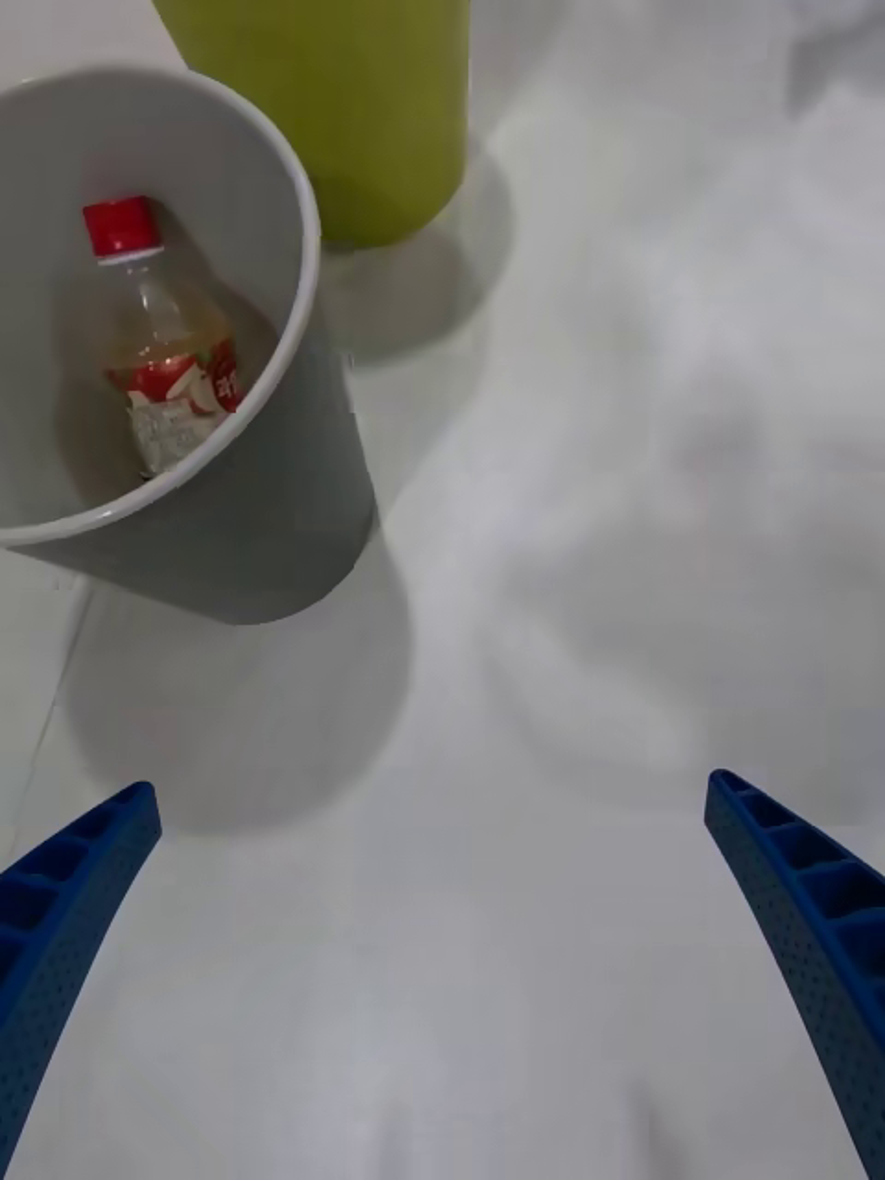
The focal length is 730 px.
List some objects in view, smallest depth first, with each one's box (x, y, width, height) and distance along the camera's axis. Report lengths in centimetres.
gray bin: [0, 66, 374, 557]; 30.8 cm
plastic bottle: [83, 197, 159, 279]; 34.5 cm
plastic bottle: [155, 0, 313, 245]; 40.5 cm

